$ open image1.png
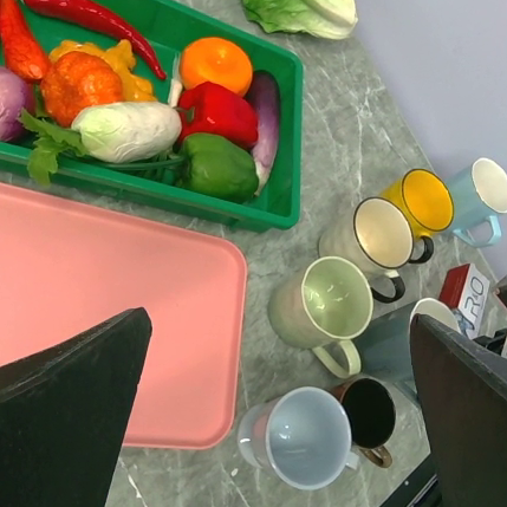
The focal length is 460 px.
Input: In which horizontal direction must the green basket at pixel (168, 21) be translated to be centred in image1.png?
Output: right
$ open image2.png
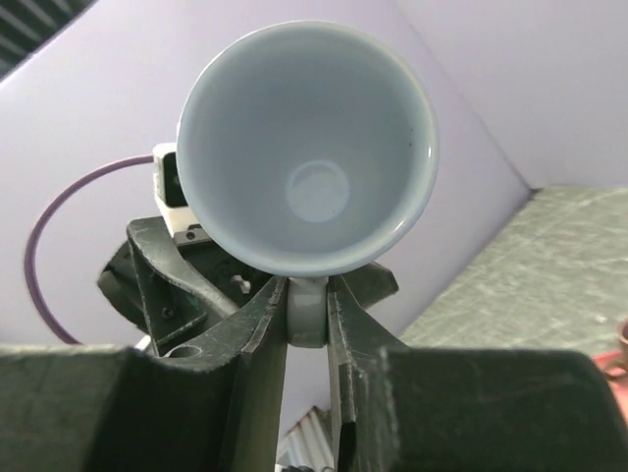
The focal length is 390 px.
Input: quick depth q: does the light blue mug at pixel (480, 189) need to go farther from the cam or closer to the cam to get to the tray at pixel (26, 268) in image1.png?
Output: closer
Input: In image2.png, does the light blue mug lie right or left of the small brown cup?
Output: left
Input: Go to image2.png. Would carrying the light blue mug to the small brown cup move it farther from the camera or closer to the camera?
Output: farther
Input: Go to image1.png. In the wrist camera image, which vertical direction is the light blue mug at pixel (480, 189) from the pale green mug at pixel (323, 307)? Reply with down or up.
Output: up
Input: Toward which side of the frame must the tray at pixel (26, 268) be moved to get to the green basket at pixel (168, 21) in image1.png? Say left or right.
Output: right
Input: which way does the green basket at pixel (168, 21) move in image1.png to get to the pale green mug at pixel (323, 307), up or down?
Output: down
